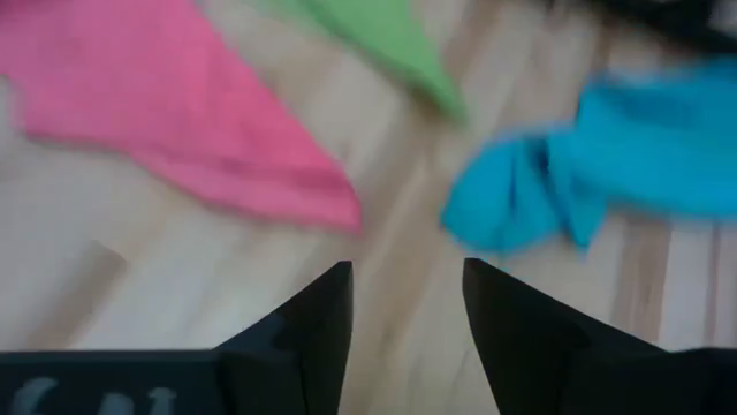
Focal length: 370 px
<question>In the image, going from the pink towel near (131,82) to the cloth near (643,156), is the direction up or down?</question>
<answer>down</answer>
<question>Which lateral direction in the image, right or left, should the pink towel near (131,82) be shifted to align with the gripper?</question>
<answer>right</answer>
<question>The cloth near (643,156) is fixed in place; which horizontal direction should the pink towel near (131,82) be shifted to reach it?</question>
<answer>right</answer>
